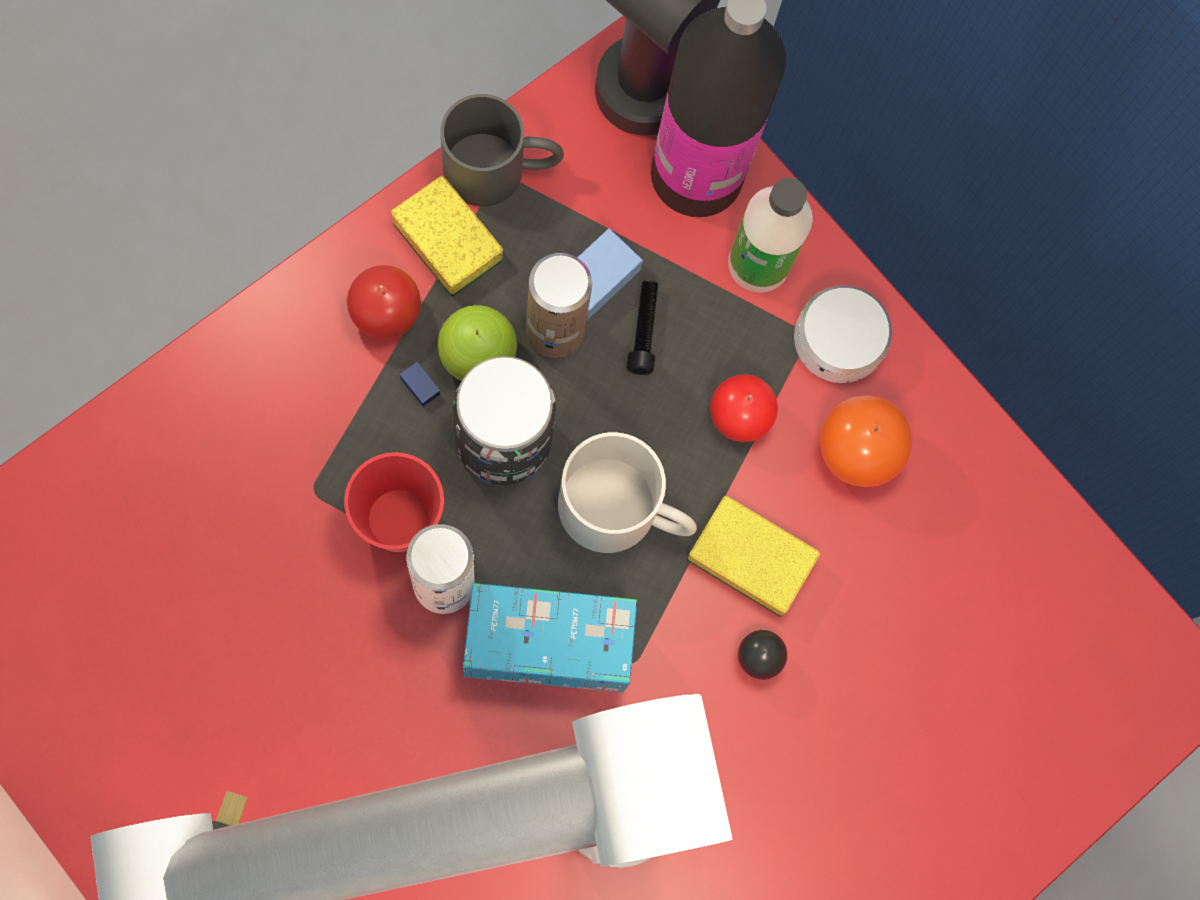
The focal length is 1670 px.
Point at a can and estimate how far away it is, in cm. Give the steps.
Pixel: (558, 304)
Edge pixels: (527, 303), (588, 307)
Size in pixels = √((588 - 527)² + (307 - 303)²) = 61 px
Physical size ≈ 5.1 cm
Depth = focal length × physical size / size in pixels = 1670 × 5.1 / 61 = 139.6 cm
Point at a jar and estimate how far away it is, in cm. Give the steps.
Pixel: (504, 420)
Edge pixels: (454, 420), (554, 420)
Size in pixels = 554 - 454 = 100 px
Physical size ≈ 8.2 cm
Depth = focal length × physical size / size in pixels = 1670 × 8.2 / 100 = 136.9 cm
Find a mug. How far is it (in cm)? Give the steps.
Pixel: (488, 144)
Edge pixels: (456, 103), (519, 183)
Size in pixels = √((519 - 456)² + (183 - 103)²) = 102 px
Physical size ≈ 9.1 cm
Depth = focal length × physical size / size in pixels = 1670 × 9.1 / 102 = 149.0 cm
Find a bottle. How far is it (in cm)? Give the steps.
Pixel: (770, 236)
Edge pixels: (742, 220), (801, 247)
Size in pixels = √((801 - 742)² + (247 - 220)²) = 65 px
Physical size ≈ 5.6 cm
Depth = focal length × physical size / size in pixels = 1670 × 5.6 / 65 = 143.9 cm
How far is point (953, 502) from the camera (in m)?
1.51
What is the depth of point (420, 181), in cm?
155.0
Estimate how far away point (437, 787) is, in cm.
92.1
